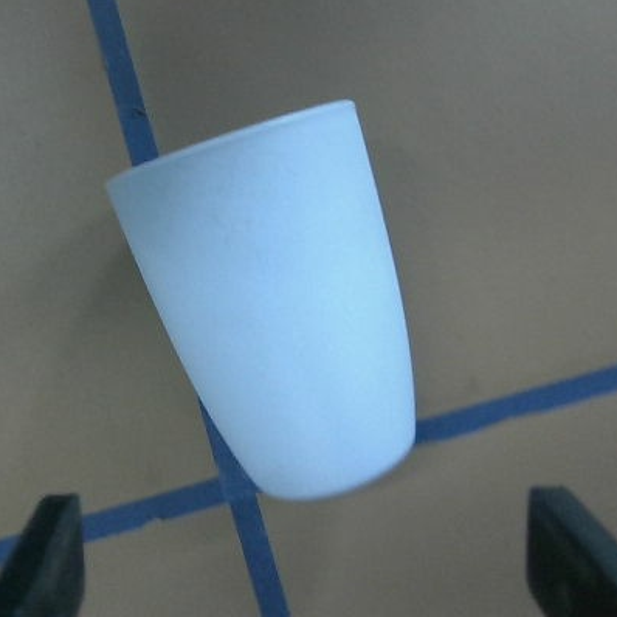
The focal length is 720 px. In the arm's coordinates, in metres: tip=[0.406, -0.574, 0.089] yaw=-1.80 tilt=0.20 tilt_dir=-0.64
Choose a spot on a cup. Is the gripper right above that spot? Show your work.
Cup: pixel (255, 233)
Where the gripper would land: (275, 457)
Offset right in the image ≈ -0.007 m
Offset up in the image ≈ 0.064 m
Image right, in the arm's axes = (cos(yaw), sin(yaw)) = (cos(-1.80), sin(-1.80)) = (-0.227, -0.974)
Image up, in the arm's axes = (-sin(yaw), cos(yaw)) = (0.974, -0.227)
Move = offset right · image right + offset up · image up = -0.007 · (-0.227, -0.974) + 0.064 · (0.974, -0.227) = (0.064, -0.008) m
Target = tip + move = (0.406, -0.574) + (0.064, -0.008) = (0.470, -0.582) m
Length of the move = √(0.064² + (-0.008)²) = 0.064 m
Lined up (within 0.02 m)? 0.064 ≥ 0.02, so no
